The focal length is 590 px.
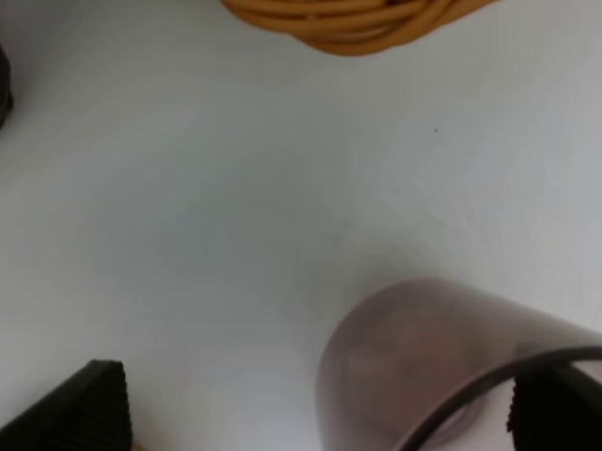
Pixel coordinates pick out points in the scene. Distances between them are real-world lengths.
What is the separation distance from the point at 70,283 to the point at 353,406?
0.082 m

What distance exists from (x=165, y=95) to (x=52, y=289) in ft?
0.190

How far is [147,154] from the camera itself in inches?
6.03

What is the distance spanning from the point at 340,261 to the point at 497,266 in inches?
1.71

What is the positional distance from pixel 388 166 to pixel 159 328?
74mm

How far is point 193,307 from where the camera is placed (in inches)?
6.19

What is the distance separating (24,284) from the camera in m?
0.154

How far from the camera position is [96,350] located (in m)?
0.156

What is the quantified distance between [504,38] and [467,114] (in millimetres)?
22

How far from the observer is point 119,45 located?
0.494 feet

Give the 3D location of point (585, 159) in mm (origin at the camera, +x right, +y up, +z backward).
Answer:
(78, 18, -163)

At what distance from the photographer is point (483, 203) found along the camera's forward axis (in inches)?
6.32

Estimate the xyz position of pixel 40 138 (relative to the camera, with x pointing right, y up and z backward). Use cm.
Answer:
(-6.5, 2.2, -15.1)

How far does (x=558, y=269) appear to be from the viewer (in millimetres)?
164

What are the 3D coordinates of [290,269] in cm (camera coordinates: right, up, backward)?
(-0.3, -1.2, -15.8)

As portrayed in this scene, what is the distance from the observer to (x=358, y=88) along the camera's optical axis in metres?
0.155

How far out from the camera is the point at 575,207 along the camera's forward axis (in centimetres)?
16.3

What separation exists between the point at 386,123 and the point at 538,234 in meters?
0.052
